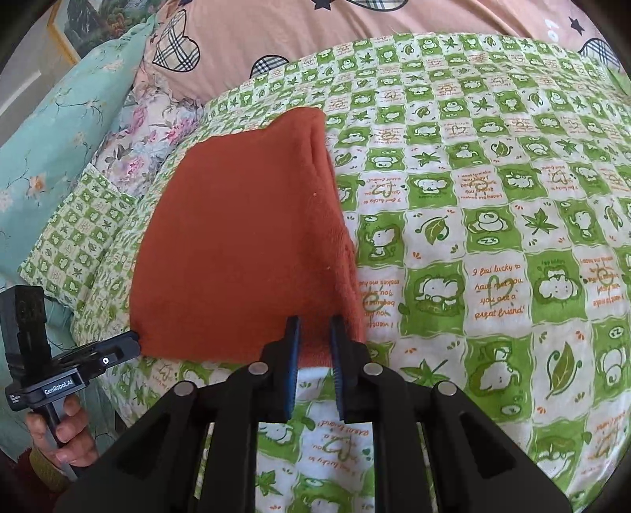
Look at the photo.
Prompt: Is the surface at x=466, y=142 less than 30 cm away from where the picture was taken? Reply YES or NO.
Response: YES.

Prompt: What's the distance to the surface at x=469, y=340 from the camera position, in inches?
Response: 4.0 in.

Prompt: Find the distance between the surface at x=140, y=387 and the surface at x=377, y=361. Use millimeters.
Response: 230 mm.

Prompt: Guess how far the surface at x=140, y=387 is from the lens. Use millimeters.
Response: 170 mm.

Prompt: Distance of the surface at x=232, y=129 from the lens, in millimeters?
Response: 408 mm.

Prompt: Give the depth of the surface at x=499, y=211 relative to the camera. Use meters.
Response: 0.131 m.

